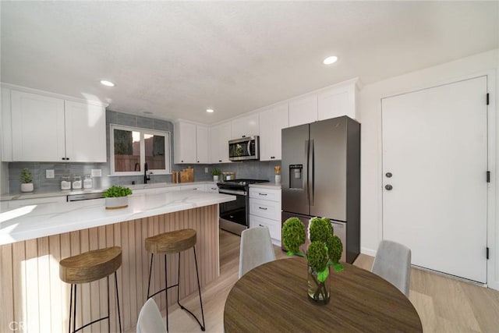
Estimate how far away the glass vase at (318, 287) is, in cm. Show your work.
Endpoints: (307, 266), (326, 303)
Actual size ≈ 18.1 cm
Apparent size = √((326 − 307)² + (303 − 266)²) = 42 px
Focal length ≈ 190 px
Depth = focal length × actual size ÷ apparent size = 190 × 18.1 ÷ 42 = 81.9 cm
